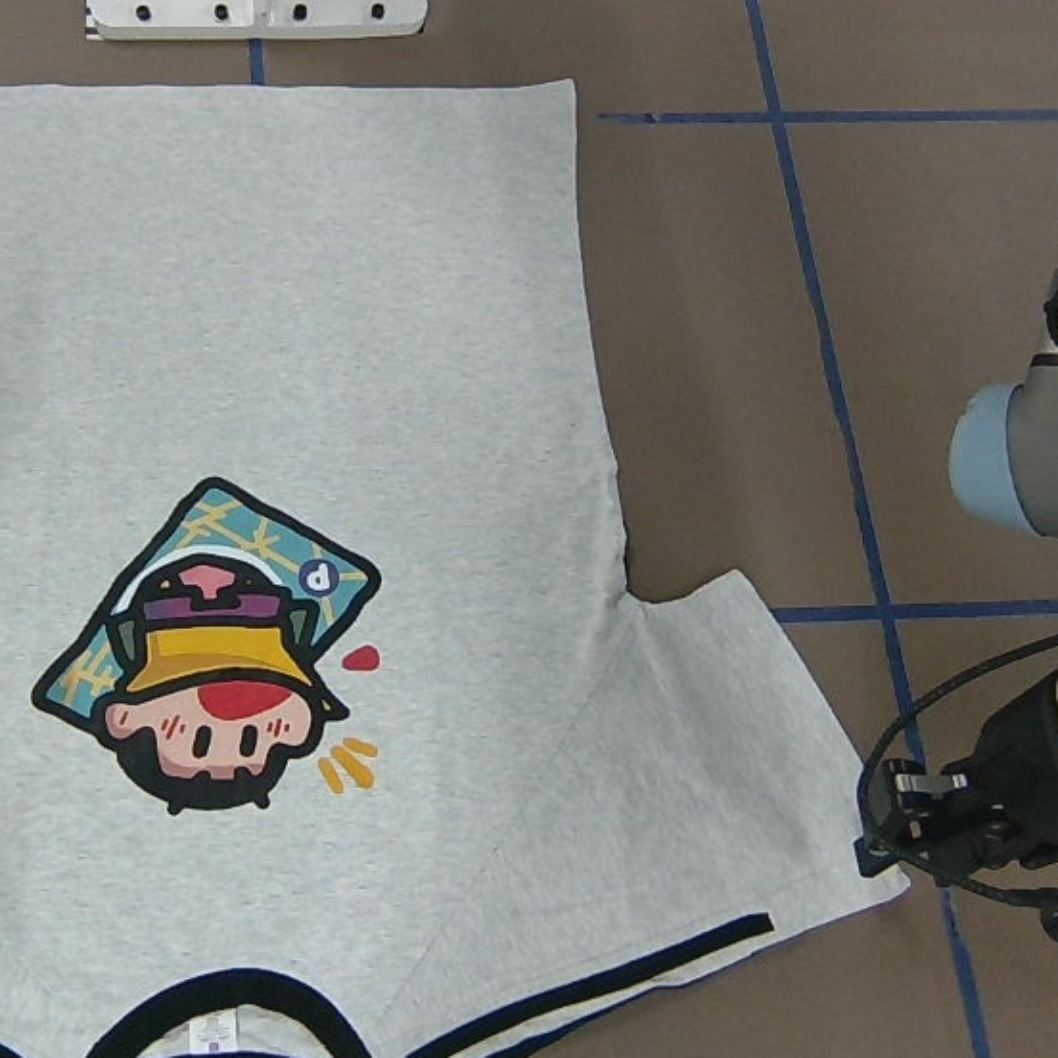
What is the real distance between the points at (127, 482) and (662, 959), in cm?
43.7
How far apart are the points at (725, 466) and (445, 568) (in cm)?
20.8
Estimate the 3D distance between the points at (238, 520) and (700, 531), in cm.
30.5
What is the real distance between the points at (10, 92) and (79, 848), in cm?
55.6
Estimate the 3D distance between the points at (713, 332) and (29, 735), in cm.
53.6
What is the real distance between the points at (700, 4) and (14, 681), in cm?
74.5
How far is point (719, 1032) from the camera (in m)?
0.749
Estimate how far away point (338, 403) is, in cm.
89.7
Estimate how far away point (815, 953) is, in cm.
76.4
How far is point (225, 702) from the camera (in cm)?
81.3
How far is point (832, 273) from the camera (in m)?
0.967
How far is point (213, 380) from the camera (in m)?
0.903
